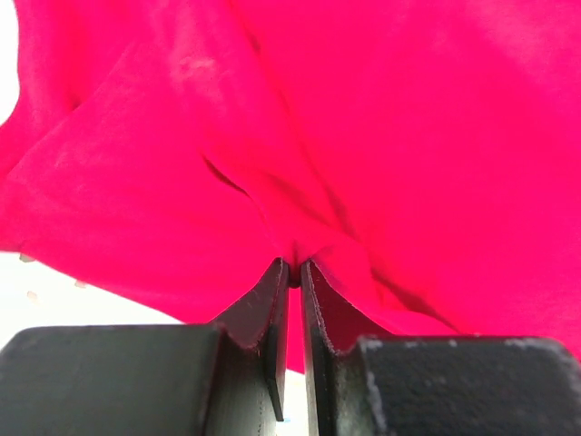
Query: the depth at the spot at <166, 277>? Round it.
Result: 0.22 metres
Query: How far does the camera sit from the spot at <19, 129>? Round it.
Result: 0.19 metres
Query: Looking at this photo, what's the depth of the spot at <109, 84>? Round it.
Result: 0.18 metres
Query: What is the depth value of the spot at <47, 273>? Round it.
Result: 0.24 metres
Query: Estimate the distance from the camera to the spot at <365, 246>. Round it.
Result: 0.19 metres
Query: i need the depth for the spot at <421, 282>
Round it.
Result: 0.20 metres
